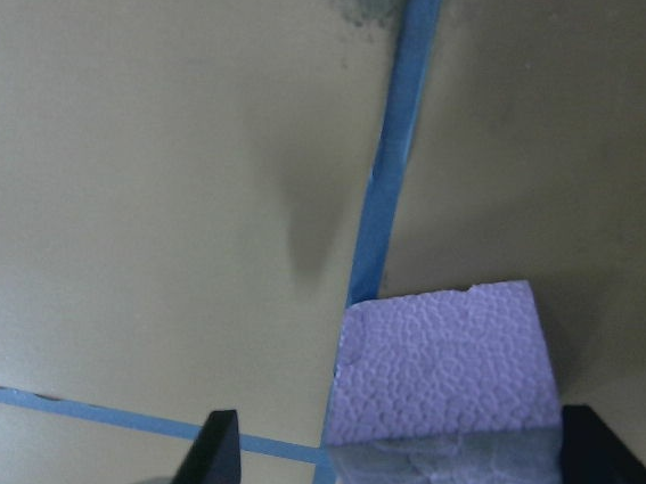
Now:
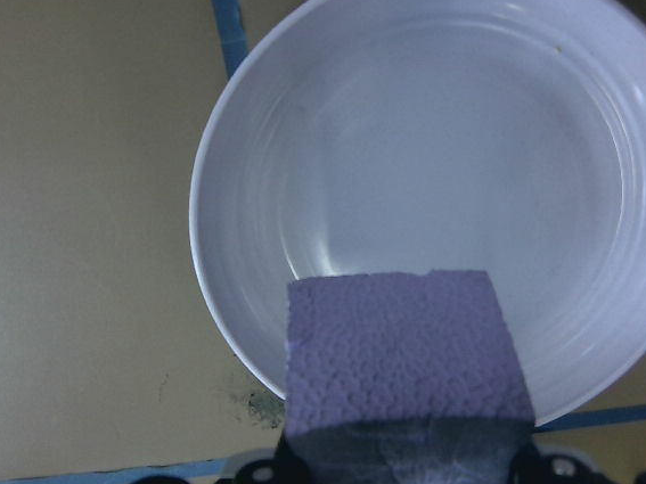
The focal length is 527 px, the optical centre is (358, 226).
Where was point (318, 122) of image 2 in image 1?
out of view
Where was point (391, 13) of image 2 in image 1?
out of view
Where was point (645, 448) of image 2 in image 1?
out of view
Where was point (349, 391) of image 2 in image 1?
moved
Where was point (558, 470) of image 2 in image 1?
on the gripper
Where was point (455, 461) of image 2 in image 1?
moved
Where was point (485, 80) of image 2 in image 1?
out of view
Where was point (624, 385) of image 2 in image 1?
out of view
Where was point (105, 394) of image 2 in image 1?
out of view
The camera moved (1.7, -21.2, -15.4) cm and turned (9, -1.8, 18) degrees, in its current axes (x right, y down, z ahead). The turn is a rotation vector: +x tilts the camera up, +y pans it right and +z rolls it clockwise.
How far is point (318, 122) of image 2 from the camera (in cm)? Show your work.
In image 1: out of view, so can't triangulate
Depth ≈ 21.0 cm
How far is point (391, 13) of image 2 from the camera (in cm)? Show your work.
In image 1: out of view, so can't triangulate
Depth ≈ 18.9 cm
